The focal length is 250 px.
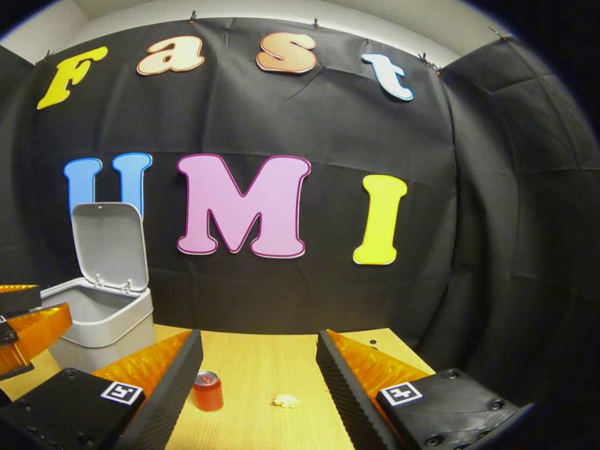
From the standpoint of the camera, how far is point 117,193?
58.8 centimetres

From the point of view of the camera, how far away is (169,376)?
73 mm

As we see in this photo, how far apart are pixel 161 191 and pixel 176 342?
0.684 m

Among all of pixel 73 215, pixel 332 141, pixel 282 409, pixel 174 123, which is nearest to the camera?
pixel 73 215

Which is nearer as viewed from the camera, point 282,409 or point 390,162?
point 282,409

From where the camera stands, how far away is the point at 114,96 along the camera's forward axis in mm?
511

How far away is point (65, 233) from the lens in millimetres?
494

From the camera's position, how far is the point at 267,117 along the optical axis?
73.2 centimetres

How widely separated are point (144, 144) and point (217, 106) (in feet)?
0.921

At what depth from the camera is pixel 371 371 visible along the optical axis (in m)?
0.091

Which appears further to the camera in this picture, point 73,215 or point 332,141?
point 332,141

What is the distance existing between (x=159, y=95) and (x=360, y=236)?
0.904 metres

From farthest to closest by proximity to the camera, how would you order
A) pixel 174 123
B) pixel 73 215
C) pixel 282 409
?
1. pixel 174 123
2. pixel 282 409
3. pixel 73 215

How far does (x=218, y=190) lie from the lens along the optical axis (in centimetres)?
69.0

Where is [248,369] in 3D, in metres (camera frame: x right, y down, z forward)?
(-0.133, 0.490, 0.584)

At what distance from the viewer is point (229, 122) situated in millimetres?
698

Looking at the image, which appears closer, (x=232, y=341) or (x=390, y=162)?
(x=232, y=341)

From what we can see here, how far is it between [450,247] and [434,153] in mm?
493

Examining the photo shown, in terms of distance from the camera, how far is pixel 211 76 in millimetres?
666

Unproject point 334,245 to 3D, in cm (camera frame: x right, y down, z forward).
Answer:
(12.1, 8.1, 82.3)

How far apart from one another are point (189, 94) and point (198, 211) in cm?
47.9

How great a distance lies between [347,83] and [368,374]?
1.059 m

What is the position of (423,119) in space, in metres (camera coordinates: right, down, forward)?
(0.615, -0.563, 0.928)
